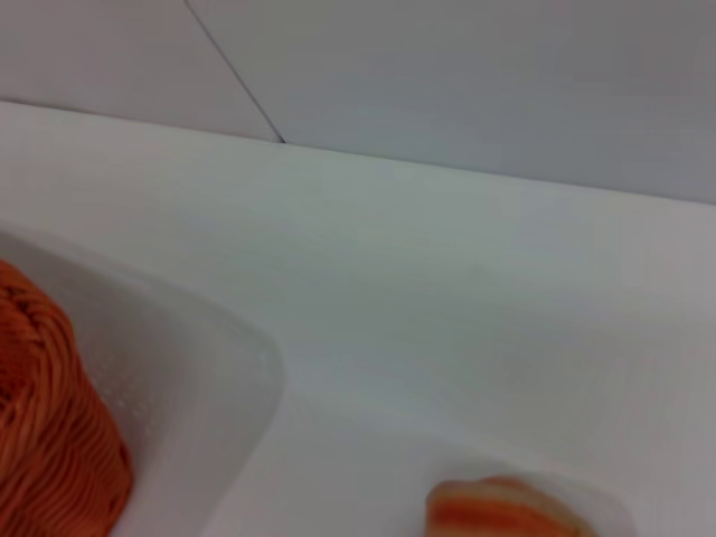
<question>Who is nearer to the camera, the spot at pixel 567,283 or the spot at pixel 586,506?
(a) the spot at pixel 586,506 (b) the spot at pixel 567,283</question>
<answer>a</answer>
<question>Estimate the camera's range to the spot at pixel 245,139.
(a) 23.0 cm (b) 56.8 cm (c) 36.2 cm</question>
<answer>c</answer>
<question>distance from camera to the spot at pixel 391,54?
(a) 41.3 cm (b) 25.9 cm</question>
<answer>b</answer>
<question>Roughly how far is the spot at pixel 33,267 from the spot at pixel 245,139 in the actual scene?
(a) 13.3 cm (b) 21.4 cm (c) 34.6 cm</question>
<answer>a</answer>
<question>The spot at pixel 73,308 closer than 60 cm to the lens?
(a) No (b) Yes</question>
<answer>b</answer>
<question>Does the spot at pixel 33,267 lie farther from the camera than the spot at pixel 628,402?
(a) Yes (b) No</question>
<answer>a</answer>
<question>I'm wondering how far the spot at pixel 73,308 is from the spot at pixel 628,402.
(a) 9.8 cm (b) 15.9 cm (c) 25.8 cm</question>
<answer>c</answer>
